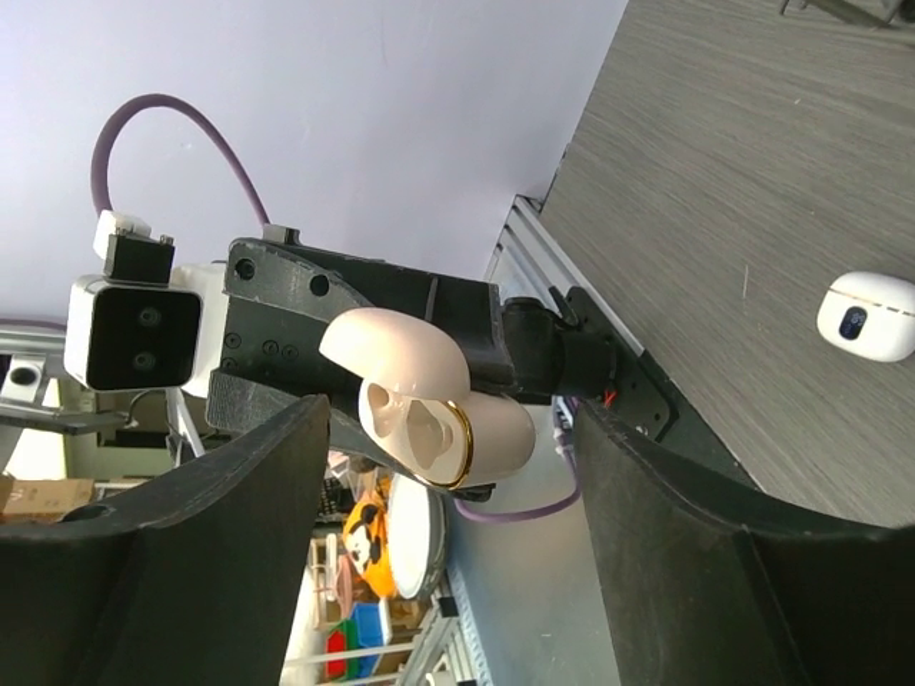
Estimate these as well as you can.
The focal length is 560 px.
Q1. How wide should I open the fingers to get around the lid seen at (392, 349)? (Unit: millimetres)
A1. 18

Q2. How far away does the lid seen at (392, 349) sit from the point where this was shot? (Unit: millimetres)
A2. 128

